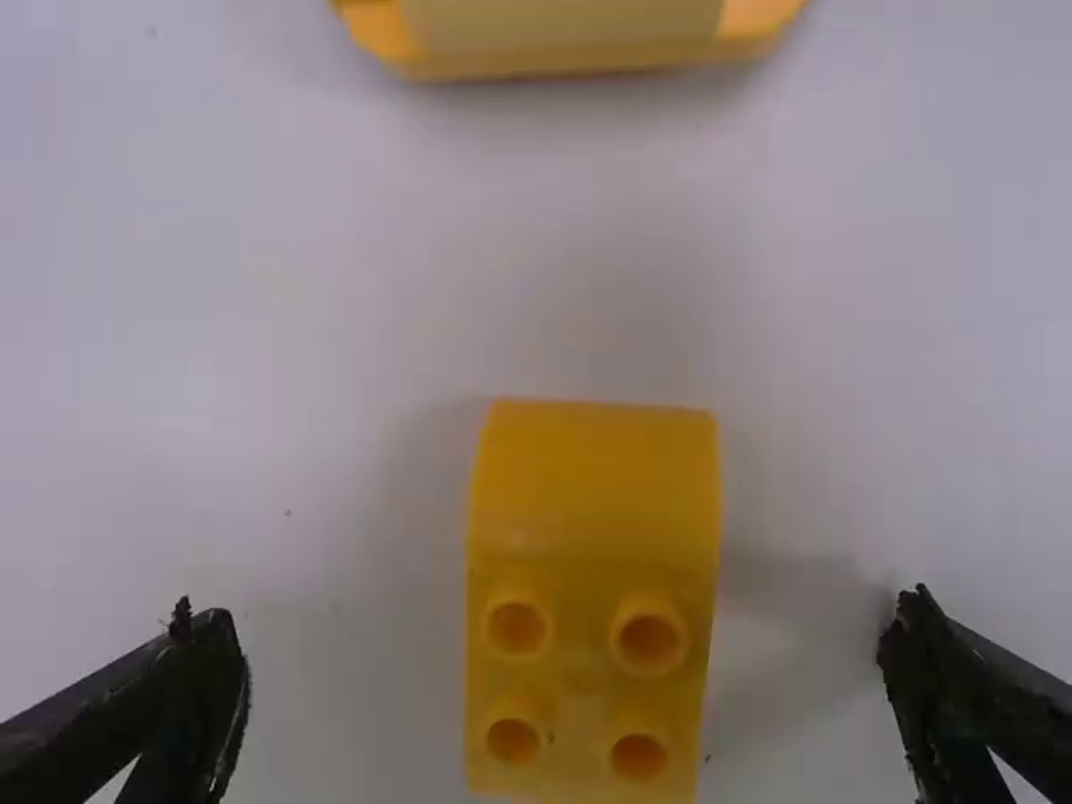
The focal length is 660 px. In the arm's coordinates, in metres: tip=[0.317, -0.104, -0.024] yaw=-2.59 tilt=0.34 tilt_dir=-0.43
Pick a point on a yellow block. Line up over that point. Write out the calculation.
Yellow block: at (595, 585)
Where the gripper would land: (553, 645)
Error right in the picture ≈ 0.007 m
Error up in the picture ≈ 0.016 m
Picture right, in the arm's axes = (cos(yaw), sin(yaw)) = (cos(-2.59), sin(-2.59)) = (-0.852, -0.524)
Picture up, in the arm's axes = (-sin(yaw), cos(yaw)) = (0.524, -0.852)
Move = error right × picture right + error up × picture up = 0.007 × (-0.852, -0.524) + 0.016 × (0.524, -0.852) = (0.002, -0.017) m
New position = tip + move = (0.317, -0.104) + (0.002, -0.017) = (0.319, -0.121) m
Length of the move = √(0.002² + (-0.017)²) = 0.017 m
Lined up before the move (within 0.02 m)? 0.017 < 0.02, so yes
